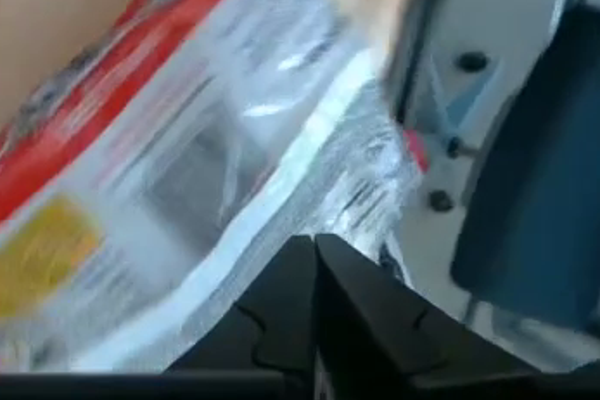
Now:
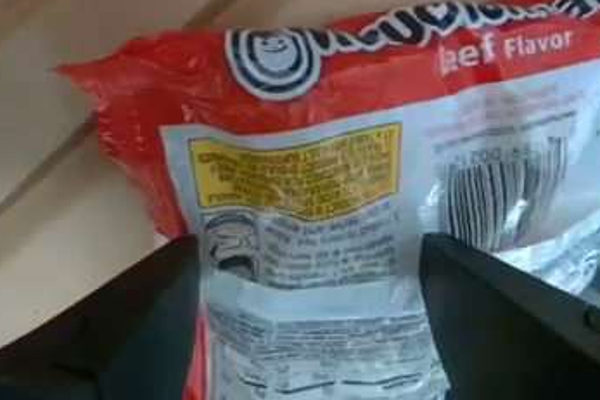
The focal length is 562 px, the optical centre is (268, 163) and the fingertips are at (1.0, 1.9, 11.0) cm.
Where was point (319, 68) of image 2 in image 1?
out of view
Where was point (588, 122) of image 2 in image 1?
[234, 70]
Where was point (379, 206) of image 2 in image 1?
[101, 253]
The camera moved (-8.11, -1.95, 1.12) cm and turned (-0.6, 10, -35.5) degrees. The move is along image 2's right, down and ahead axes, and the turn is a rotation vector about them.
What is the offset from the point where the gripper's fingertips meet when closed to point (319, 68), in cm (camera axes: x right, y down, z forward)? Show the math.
Match in image 1: out of view, so can't triangulate
Depth by eye ≈ 9.4 cm
Right of the camera = (x - centre x) · depth / focal length = (319 - 268) · 9.4 / 562 = 0.9 cm
Down from the camera = (y - centre y) · depth / focal length = (68 - 163) · 9.4 / 562 = -1.6 cm
From the fingertips = (right, down, depth) - fingertips = (0.9, -1.6, 9.4) - (1.0, 1.9, 11.0) = (-0.1, -3.5, -1.6) cm
Between the fingers? no
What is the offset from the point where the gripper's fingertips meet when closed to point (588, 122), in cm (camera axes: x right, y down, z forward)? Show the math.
Match in image 1: (234, 70)
Lens distortion: small
Corrected for the turn = (234, 70) rotated by (0.6, -10, 35.5) degrees = (204, 30)
Disparity in x = 204 - 588 = -384 px
Pixels from centre = 204 - 268 = -64 px
Depth = (focal length · move right - pixels from centre · move ahead) / disparity = (562 · (-8.11) - (-64) · 1.12) / (-384) = (-4557.82 - (-71.68)) / (-384) = -4486.14 / (-384) = 11.7 cm
Right of the camera = (x - centre x) · depth / focal length = (588 - 268) · 11.7 / 562 = 6.7 cm
Down from the camera = (y - centre y) · depth / focal length = (122 - 163) · 11.7 / 562 = -0.9 cm
From the fingertips = (right, down, depth) - fingertips = (6.7, -0.9, 11.7) - (1.0, 1.9, 11.0) = (5.7, -2.8, 0.7) cm
Between the fingers? no
